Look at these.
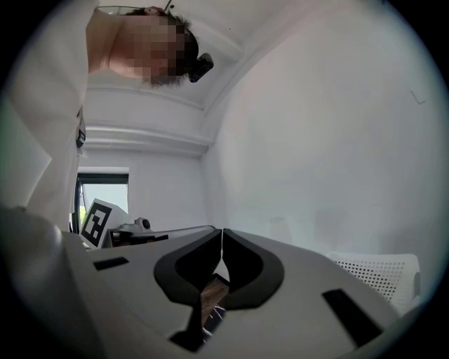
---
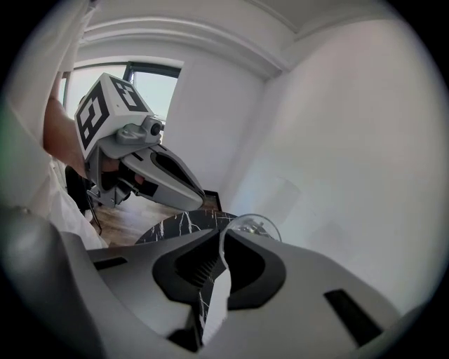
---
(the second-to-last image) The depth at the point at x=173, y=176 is 143 centimeters.
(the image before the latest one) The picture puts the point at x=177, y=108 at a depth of 164 centimeters.
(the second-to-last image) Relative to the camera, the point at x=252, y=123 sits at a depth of 91 centimeters.
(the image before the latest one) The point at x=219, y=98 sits 138 centimeters from the camera.
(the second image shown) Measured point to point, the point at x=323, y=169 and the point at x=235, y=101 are 129 centimeters apart.
